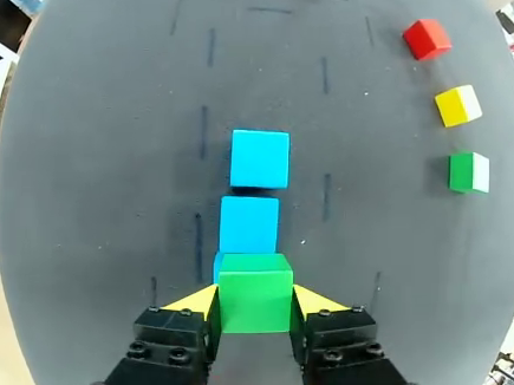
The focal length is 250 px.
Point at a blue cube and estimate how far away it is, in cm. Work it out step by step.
Position in the image: (260, 158)
Opposite edges: (232, 158), (289, 160)
Size in the image = √((289 - 232)² + (160 - 158)²) = 57 px
Real size ≈ 3.0 cm
Distance = focal length · real size / size in the image = 250 · 3.0 / 57 = 13.2 cm
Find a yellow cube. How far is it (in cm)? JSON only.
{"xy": [457, 103], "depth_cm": 14.5}
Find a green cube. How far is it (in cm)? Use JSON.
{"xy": [255, 280], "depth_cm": 9.7}
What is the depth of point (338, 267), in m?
0.163
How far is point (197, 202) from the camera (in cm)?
15.7
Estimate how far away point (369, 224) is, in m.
0.165
